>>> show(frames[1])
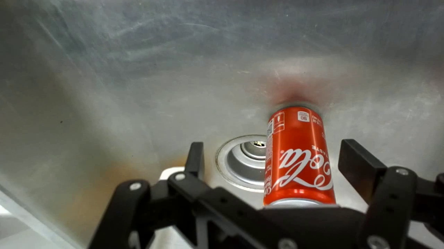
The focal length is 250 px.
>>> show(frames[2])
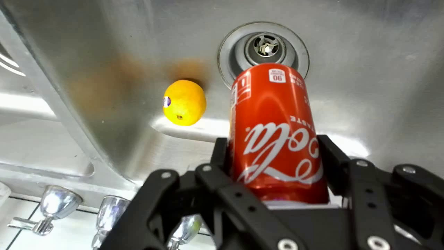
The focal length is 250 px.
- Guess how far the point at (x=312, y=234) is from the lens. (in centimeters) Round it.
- ~8cm
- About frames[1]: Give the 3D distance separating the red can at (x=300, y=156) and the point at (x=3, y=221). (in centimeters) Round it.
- ~56cm
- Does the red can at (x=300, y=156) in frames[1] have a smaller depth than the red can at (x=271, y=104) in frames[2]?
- no
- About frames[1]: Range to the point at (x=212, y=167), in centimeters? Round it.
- ~35cm
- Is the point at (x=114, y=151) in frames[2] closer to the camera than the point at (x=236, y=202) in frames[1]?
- no
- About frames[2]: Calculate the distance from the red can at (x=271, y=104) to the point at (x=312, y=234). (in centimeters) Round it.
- ~8cm
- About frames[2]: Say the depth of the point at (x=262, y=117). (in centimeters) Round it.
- ~14cm
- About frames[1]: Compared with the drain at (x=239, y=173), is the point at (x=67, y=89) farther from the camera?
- no
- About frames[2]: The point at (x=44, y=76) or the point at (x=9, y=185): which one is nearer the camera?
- the point at (x=44, y=76)
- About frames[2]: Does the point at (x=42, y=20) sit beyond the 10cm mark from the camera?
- yes
